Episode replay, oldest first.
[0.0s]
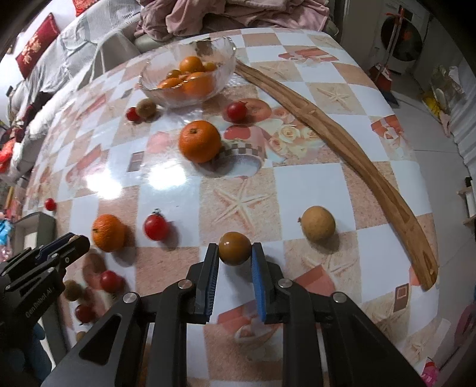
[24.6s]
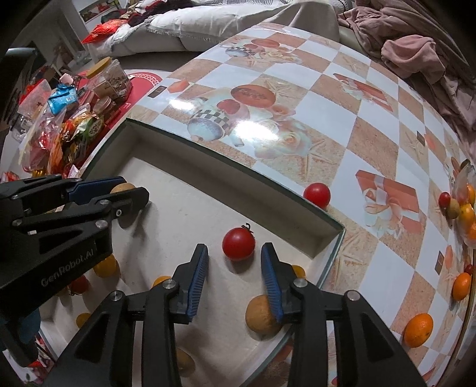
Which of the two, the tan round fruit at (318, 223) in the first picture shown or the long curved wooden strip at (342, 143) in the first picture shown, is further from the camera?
The long curved wooden strip.

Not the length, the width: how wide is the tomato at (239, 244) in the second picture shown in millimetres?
Roughly 22 millimetres.

